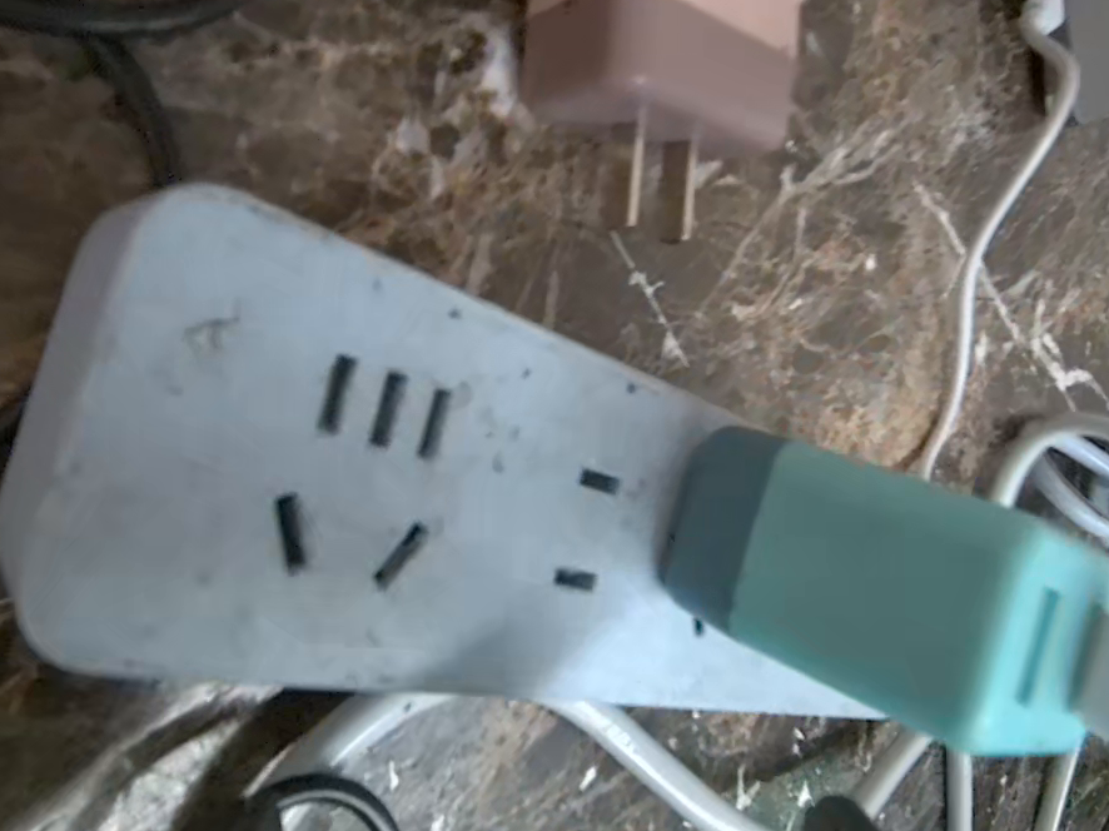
Does the teal charger at (915,593) fit in 5 centimetres of space side to side?
(A) No
(B) Yes
B
What's the range from the camera to the teal charger at (915,593)?
(A) 2.7 centimetres
(B) 6.2 centimetres
(C) 4.1 centimetres
(D) 9.5 centimetres
D
